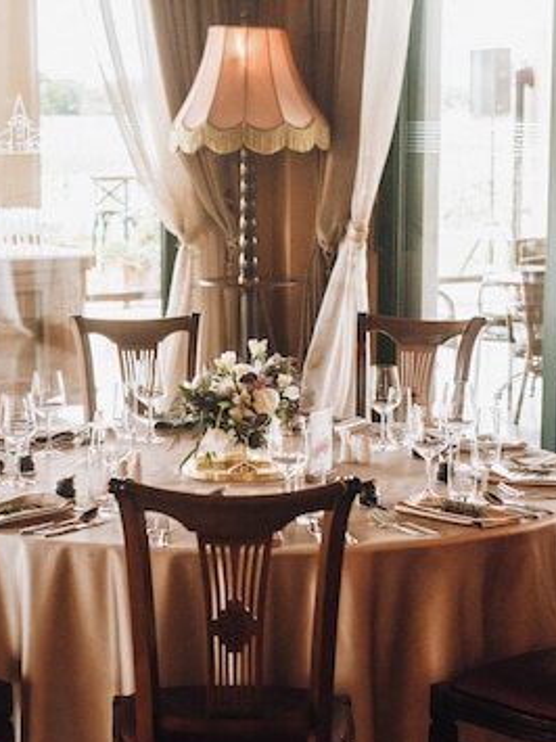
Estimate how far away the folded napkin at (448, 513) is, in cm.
350.4
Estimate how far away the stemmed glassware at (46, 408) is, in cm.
416.8
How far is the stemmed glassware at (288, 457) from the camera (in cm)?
382.1
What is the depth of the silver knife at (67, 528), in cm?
341.2
